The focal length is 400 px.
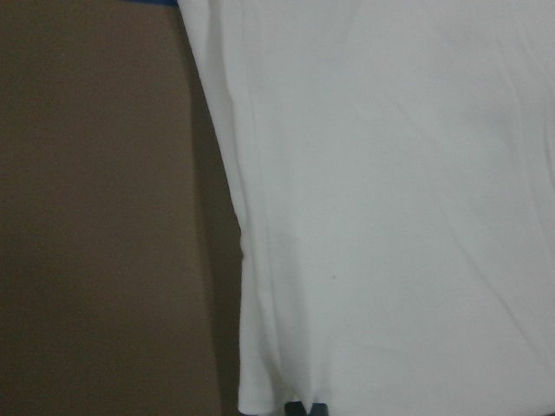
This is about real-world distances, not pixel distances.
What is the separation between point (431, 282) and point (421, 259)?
1.1cm

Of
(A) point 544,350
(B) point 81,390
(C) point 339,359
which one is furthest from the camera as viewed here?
(A) point 544,350

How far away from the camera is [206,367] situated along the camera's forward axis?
16.2 cm

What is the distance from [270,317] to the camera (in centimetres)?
16.2

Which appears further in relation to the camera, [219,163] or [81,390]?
[219,163]

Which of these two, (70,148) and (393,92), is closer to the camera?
(70,148)

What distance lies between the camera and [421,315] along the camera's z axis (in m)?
0.19

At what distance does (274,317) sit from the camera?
0.534ft

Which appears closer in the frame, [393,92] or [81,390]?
[81,390]

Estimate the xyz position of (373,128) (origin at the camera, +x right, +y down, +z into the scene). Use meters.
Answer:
(0.046, -0.040, 0.197)

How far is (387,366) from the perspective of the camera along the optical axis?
178 mm

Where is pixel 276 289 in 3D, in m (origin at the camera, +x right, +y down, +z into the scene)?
(-0.001, 0.032, 0.166)

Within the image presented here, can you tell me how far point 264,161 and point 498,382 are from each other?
0.493 feet

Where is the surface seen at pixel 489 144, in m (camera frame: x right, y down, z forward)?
(0.111, -0.035, 0.211)

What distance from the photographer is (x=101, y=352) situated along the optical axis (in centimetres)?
15.5

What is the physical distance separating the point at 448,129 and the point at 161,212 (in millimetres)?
148

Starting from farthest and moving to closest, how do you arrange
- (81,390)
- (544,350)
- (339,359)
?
(544,350) → (339,359) → (81,390)

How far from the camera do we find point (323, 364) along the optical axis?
0.17 metres

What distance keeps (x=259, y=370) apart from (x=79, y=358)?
6.9cm

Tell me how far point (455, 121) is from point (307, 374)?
14.6 cm

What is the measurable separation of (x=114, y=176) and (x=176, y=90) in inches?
1.86

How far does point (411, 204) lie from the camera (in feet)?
0.64

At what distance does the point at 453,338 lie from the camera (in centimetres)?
18.8
